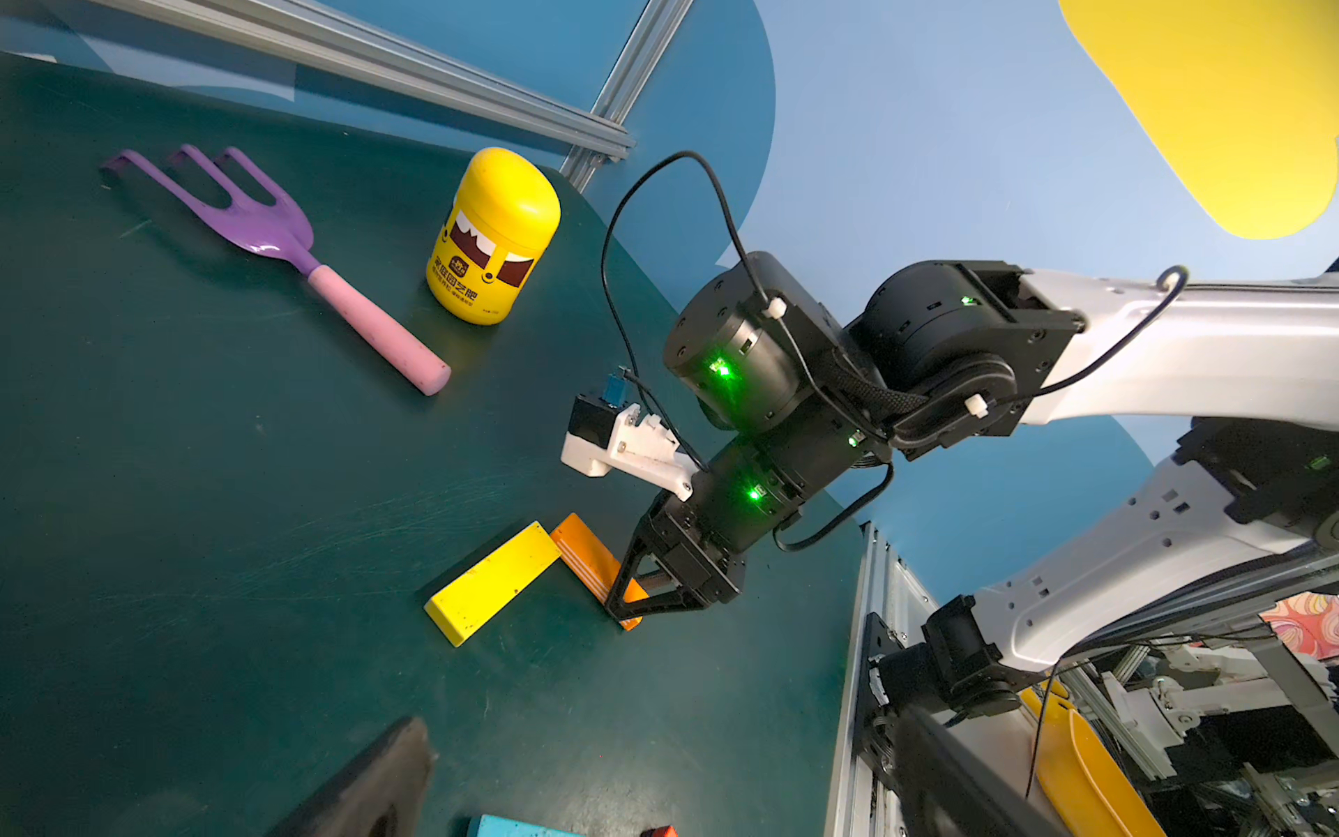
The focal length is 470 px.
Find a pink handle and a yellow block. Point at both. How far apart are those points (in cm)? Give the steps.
Pink handle: pixel (374, 323), depth ≈ 30.4 cm
Yellow block: pixel (467, 602), depth ≈ 25.7 cm
Offset in the image plane ≈ 17.4 cm
Depth offset = 30.4 - 25.7 = 4.7 cm
Total distance = √(offset in the image plane² + depth offset²) = √(17.4² + 4.7²) = 18.0 cm
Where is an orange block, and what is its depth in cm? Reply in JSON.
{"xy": [588, 556], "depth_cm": 32.4}
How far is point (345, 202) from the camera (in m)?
0.370
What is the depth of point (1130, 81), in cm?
46.1
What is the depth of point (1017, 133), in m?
0.505
